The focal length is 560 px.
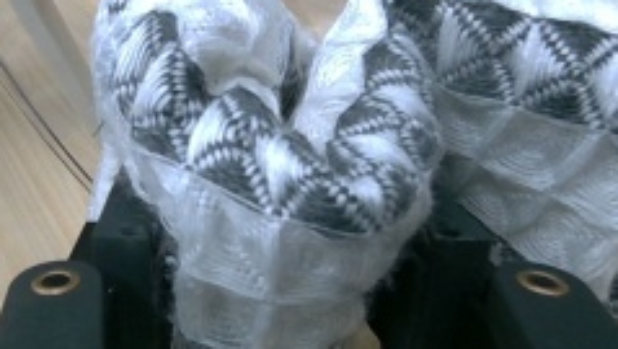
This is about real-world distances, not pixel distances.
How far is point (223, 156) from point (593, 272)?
6.1cm

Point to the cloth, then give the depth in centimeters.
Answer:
(288, 140), 6.3 centimeters

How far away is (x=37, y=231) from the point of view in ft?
0.630

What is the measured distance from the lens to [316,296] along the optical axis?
67mm

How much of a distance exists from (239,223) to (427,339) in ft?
0.109

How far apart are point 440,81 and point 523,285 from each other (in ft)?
0.092

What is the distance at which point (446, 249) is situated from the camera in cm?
7.3

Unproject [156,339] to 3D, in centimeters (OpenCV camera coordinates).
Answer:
(-2.0, 2.2, 7.2)

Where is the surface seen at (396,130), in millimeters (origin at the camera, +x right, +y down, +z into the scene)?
(10, -5, 65)

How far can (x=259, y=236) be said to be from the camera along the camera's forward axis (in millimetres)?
61

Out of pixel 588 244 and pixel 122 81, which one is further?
pixel 588 244

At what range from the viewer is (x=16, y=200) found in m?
0.203

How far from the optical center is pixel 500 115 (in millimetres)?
79

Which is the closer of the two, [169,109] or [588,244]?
[169,109]

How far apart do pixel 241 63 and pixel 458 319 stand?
0.144 feet

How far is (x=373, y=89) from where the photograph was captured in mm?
69

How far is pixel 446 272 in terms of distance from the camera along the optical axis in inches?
2.95
